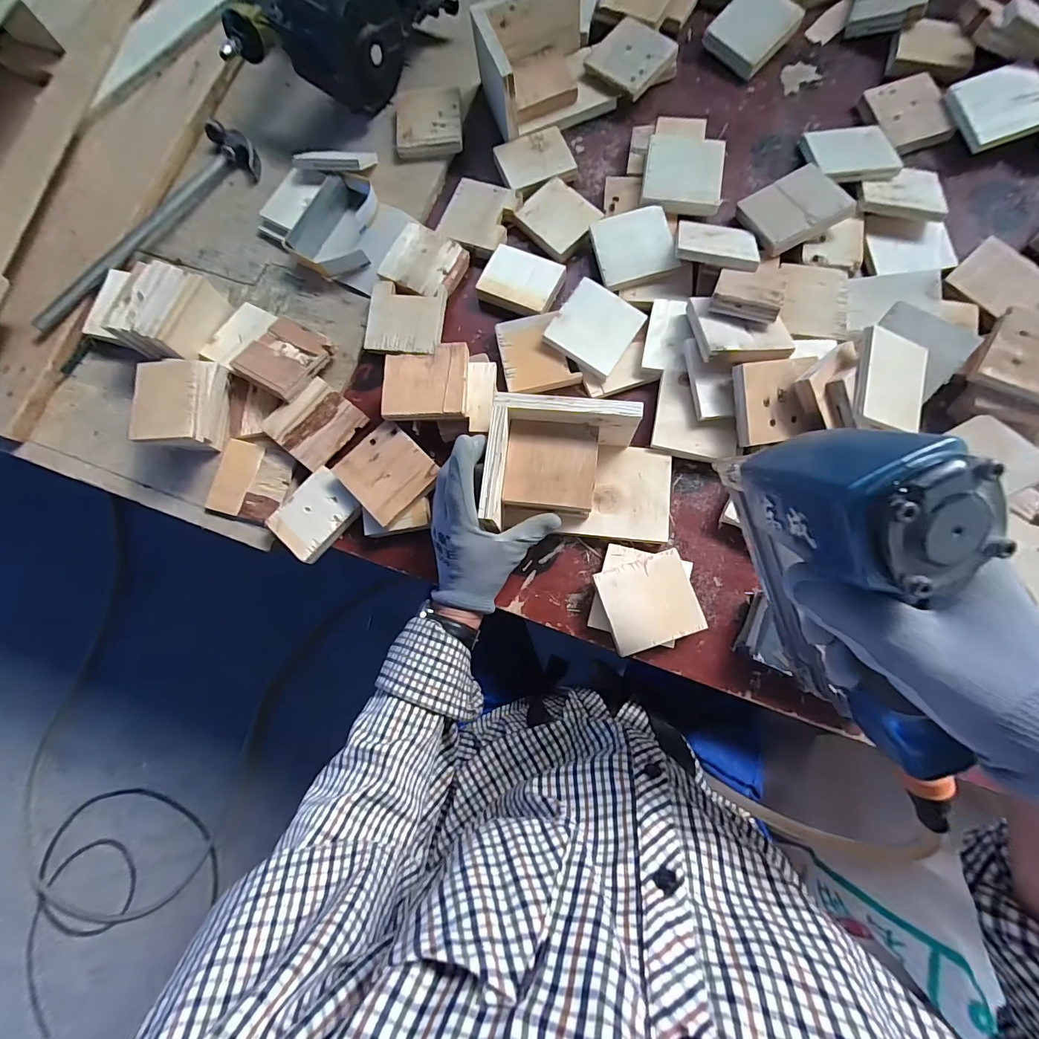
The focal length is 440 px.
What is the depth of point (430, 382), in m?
0.475
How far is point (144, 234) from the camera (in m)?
0.549
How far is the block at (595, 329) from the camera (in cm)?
50.8
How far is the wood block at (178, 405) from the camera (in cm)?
50.6
